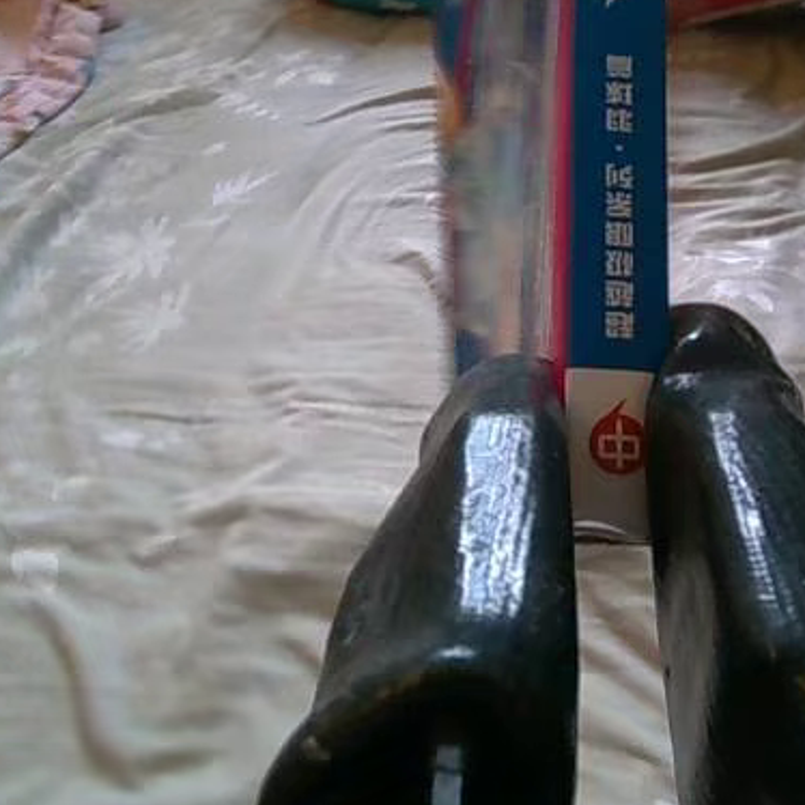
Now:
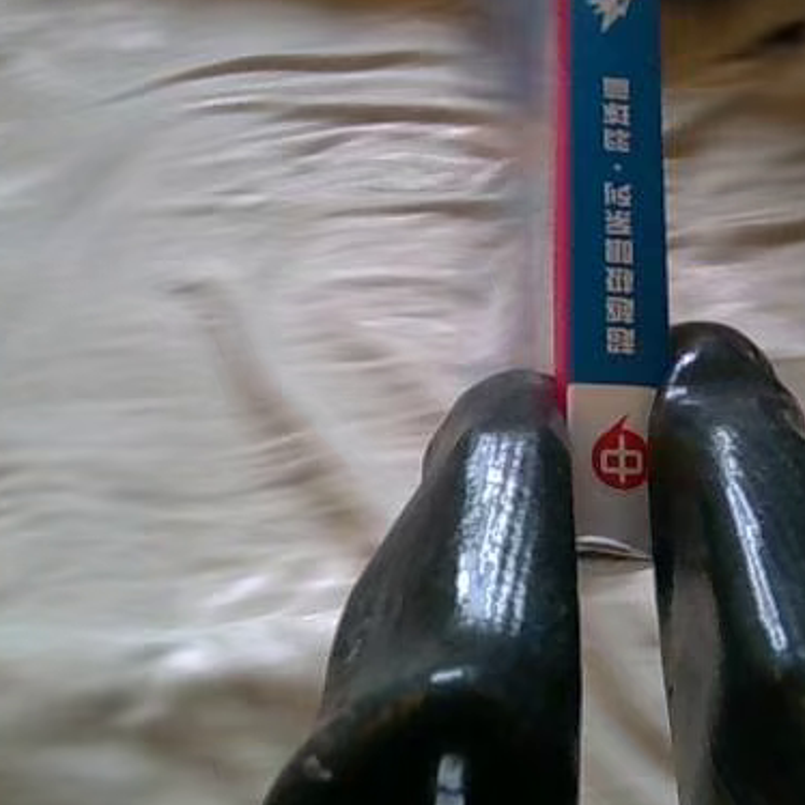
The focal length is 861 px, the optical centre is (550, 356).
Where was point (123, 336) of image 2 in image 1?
[350, 294]
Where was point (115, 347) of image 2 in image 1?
[345, 301]
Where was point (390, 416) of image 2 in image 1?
hidden
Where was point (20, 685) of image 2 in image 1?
[321, 524]
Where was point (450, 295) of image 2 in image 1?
hidden
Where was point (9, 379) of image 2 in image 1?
[264, 325]
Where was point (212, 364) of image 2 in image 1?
[426, 312]
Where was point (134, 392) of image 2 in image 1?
[367, 332]
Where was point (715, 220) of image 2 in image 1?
out of view
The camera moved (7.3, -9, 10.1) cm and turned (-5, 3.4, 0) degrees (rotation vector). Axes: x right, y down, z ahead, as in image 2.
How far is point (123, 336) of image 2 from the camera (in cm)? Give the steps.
Same point in image 1: (350, 294)
Lens distortion: small
With the camera's turn undone = (350, 294) rotated by (5, -3.4, 0) degrees = (293, 216)
Shift in x = 293 − 123 = 170 px
Pixels from centre = 293 − 550 = -257 px
Depth = (focal length × move right − pixels from centre × move ahead) ÷ shift = (861 × 7.3 − (-257) × 10.1) ÷ 170 = (6285.3 − (-2595.7)) ÷ 170 = 8881 ÷ 170 = 52.2 cm
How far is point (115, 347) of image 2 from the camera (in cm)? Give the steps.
Same point in image 1: (345, 301)
Lens distortion: small
With the camera's turn undone = (345, 301) rotated by (5, -3.4, 0) degrees = (288, 223)
Shift in x = 288 − 115 = 173 px
Pixels from centre = 288 − 550 = -262 px
Depth = (focal length × move right − pixels from centre × move ahead) ÷ shift = (861 × 7.3 − (-262) × 10.1) ÷ 173 = (6285.3 − (-2646.2)) ÷ 173 = 8931.5 ÷ 173 = 51.6 cm
